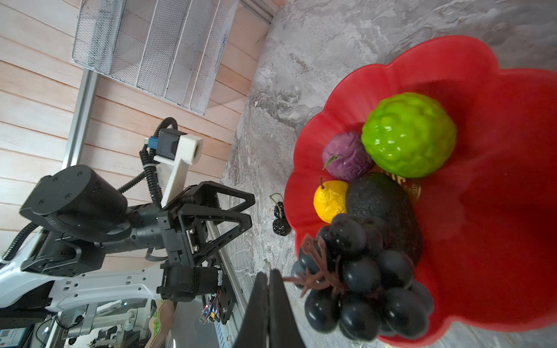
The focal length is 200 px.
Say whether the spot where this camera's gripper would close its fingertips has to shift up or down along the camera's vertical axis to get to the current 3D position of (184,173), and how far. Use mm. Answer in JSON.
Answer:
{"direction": "up", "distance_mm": 47}

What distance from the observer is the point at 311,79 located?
396 mm

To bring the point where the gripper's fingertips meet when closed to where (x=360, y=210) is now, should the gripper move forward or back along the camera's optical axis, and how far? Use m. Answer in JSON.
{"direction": "forward", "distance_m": 0.093}

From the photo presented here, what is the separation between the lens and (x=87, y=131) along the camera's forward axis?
571 mm

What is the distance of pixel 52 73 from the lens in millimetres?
516

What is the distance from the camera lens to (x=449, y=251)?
0.165 metres

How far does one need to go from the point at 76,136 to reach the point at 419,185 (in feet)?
2.571

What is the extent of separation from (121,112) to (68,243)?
1.612ft

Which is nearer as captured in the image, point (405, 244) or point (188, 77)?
point (405, 244)

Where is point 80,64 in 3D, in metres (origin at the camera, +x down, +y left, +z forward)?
(-0.213, 0.394, 0.416)

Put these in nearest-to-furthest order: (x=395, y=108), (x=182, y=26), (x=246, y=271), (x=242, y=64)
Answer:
(x=395, y=108)
(x=246, y=271)
(x=182, y=26)
(x=242, y=64)

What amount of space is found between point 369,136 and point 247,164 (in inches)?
15.85

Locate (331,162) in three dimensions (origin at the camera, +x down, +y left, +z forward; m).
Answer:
(-0.010, -0.080, 0.236)

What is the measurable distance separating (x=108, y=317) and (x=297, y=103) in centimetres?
148.6

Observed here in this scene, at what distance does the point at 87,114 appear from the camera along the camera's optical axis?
1.789ft

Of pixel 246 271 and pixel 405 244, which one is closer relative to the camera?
pixel 405 244

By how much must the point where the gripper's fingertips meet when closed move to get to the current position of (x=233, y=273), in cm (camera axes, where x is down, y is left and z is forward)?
(19.1, 7.7, 39.0)

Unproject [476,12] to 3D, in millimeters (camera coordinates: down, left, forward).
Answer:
(-147, -210, 193)

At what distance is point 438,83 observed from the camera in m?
0.181

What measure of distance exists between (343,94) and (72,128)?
2.287 feet

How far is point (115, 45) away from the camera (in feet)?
1.743

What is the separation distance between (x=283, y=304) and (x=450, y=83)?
224mm

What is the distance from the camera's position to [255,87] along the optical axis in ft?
2.131

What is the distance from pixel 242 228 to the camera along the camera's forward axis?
8.98 inches

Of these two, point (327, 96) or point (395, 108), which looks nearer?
point (395, 108)

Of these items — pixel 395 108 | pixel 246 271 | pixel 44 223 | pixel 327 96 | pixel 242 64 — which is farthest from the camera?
pixel 242 64

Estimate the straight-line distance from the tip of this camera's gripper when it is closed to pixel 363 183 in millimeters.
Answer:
146
